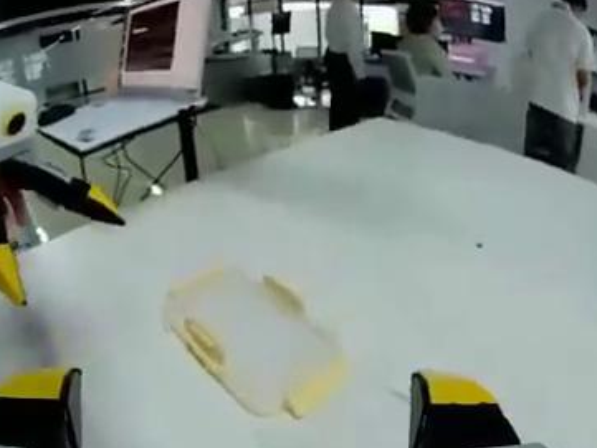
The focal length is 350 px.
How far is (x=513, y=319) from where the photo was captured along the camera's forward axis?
0.337m

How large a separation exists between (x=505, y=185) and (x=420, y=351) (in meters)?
0.526

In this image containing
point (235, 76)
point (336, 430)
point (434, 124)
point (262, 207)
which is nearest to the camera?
point (336, 430)

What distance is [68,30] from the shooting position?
4.010 metres

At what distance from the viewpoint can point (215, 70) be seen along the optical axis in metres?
4.588

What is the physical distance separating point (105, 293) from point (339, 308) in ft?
0.891

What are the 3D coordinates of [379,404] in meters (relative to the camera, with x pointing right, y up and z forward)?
(0.073, -0.148, 0.261)

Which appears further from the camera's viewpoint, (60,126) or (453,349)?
(60,126)

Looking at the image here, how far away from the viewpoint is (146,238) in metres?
0.475

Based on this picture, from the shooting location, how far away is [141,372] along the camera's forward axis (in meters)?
0.274

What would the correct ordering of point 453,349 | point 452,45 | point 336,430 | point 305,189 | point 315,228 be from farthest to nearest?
point 452,45 → point 305,189 → point 315,228 → point 453,349 → point 336,430

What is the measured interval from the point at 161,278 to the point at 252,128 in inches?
151.55

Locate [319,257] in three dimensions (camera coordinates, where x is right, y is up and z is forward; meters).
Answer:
(0.028, -0.042, 0.444)

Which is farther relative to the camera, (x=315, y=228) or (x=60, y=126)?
(x=60, y=126)

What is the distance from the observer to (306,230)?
1.637 ft

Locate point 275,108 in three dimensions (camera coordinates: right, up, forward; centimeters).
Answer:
(-30.3, 169.4, 495.0)

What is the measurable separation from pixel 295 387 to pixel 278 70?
5348 millimetres

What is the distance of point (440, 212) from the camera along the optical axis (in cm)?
55.2

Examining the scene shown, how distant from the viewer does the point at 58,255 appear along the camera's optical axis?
0.430 metres

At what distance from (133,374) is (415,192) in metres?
0.539

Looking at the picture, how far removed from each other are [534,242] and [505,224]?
6.6cm

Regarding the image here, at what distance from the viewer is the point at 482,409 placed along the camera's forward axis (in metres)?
0.077

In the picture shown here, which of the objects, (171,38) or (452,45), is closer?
(171,38)
